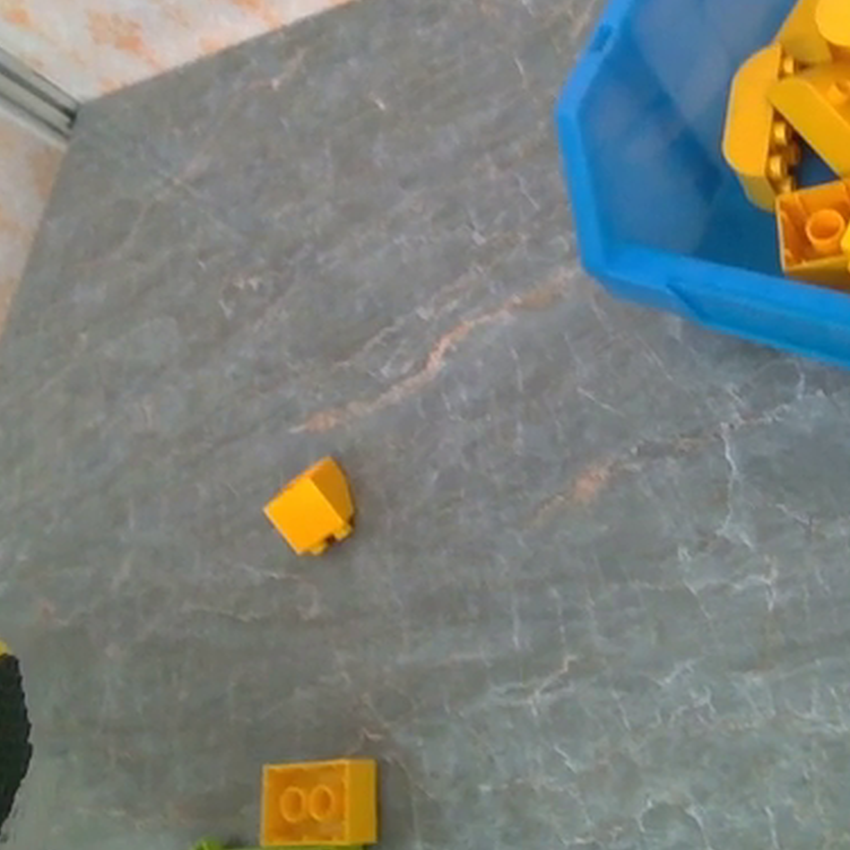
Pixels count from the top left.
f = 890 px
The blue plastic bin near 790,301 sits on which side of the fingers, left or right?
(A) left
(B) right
(B) right
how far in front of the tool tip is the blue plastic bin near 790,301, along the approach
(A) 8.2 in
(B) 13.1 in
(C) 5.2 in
(A) 8.2 in
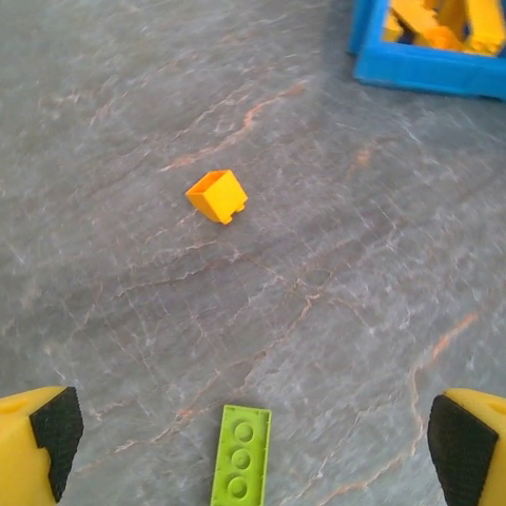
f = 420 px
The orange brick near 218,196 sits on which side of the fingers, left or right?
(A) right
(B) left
(B) left
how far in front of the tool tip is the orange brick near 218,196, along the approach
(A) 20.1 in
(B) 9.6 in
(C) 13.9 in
(B) 9.6 in
